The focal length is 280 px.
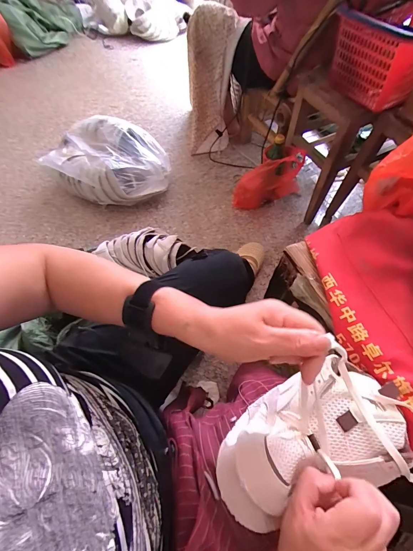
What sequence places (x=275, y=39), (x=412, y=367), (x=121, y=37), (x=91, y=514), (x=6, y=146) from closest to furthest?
(x=91, y=514) → (x=412, y=367) → (x=275, y=39) → (x=6, y=146) → (x=121, y=37)

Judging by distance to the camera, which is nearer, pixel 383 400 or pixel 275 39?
pixel 383 400

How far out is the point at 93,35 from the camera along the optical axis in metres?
1.441

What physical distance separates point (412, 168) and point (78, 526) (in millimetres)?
563

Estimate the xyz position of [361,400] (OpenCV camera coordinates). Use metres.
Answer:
(0.173, 0.139, 0.314)

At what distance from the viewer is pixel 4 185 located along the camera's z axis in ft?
3.788

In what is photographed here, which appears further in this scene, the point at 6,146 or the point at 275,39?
the point at 6,146

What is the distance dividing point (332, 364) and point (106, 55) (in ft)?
5.957

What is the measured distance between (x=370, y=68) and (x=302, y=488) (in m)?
0.814

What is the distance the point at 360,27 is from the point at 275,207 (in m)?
0.565

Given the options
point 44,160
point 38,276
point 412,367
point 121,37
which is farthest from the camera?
point 121,37

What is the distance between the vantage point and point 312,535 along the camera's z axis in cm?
24.4

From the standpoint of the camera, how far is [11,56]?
1391mm

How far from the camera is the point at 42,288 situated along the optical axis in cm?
31.8

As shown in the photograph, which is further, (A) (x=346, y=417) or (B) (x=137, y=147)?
(B) (x=137, y=147)

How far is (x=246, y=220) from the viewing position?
1.081 m

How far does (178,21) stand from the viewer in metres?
1.649

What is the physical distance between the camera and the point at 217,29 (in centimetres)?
98.7

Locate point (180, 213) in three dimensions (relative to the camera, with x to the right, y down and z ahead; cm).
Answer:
(-10.1, -24.3, 110.0)

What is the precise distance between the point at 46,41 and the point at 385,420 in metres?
1.933

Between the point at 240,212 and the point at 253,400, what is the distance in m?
0.819

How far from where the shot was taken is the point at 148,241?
83.9 centimetres

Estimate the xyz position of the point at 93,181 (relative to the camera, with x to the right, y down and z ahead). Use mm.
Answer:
(-398, -333, 995)
